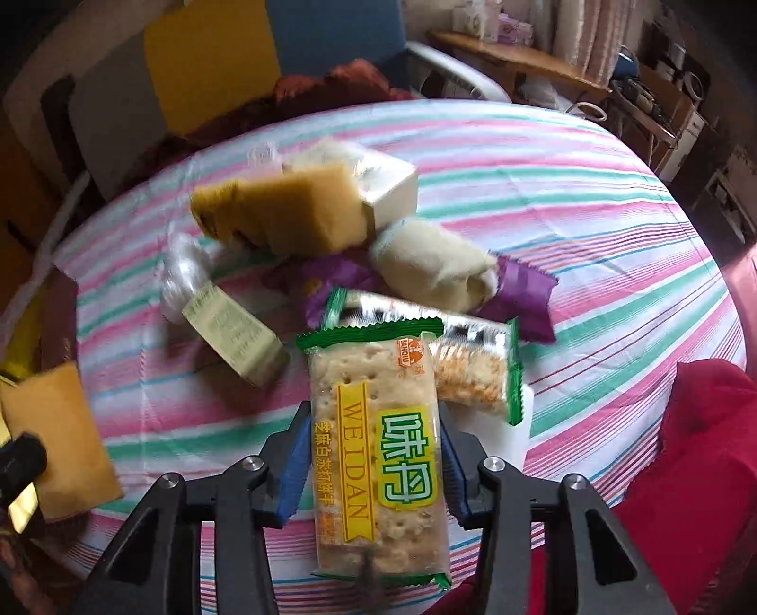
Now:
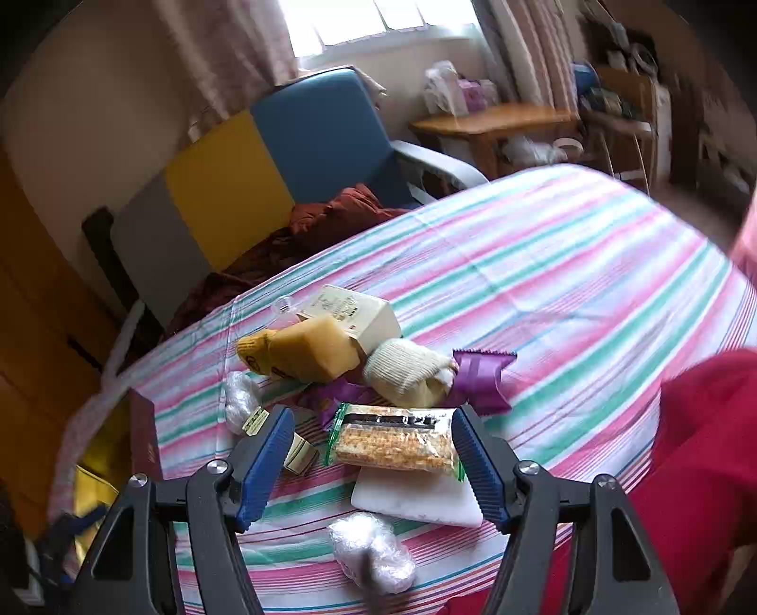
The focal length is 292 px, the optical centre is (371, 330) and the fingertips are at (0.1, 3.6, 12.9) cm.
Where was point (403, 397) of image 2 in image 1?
[434, 293]
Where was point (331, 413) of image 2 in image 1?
[320, 301]
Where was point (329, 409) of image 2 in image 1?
[317, 295]
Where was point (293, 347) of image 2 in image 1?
[277, 200]
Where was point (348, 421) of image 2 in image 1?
[350, 316]
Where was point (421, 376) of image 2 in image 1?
[465, 271]
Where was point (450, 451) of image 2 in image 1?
[503, 381]
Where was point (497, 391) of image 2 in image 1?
[547, 315]
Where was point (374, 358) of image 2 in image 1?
[390, 235]
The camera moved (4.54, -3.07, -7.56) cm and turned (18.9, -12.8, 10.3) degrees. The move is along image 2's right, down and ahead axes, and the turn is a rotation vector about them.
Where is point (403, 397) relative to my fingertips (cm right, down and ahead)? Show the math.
In image 1: (434, 293)
Lens distortion: small
Corrected for the turn = (434, 293) rotated by (-18.9, 12.8, -10.3) degrees = (508, 373)
Parallax in x = 508 - 403 = 105 px
Pixels from centre = 508 - 371 = 137 px
Depth = (focal length · move right - pixels from centre · move ahead) / parallax = (292 · 4.54 - 137 · (-7.56)) / 105 = (1325.68 - (-1035.72)) / 105 = 2361.4 / 105 = 22.5 cm
Right of the camera = (x - centre x) · depth / focal length = (403 - 371) · 22.5 / 292 = 2.5 cm
Down from the camera = (y - centre y) · depth / focal length = (397 - 330) · 22.5 / 292 = 5.2 cm
From the fingertips = (right, down, depth) - fingertips = (2.5, 5.2, 22.5) - (0.1, 3.6, 12.9) = (2.4, 1.6, 9.6) cm
Between the fingers? no
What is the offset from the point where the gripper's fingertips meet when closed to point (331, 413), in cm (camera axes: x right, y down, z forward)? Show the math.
In image 1: (320, 301)
Lens distortion: small
Corrected for the turn = (320, 301) rotated by (-18.9, 12.8, -10.3) degrees = (390, 402)
Parallax in x = 390 - 331 = 59 px
Pixels from centre = 390 - 371 = 19 px
Depth = (focal length · move right - pixels from centre · move ahead) / parallax = (292 · 4.54 - 19 · (-7.56)) / 59 = (1325.68 - (-143.64)) / 59 = 1469.32 / 59 = 24.9 cm
Right of the camera ≈ -3.6 cm
Down from the camera ≈ 7.4 cm
From the fingertips = (right, down, depth) - fingertips = (-3.6, 7.4, 24.9) - (0.1, 3.6, 12.9) = (-3.7, 3.8, 12.0) cm
Between the fingers? no
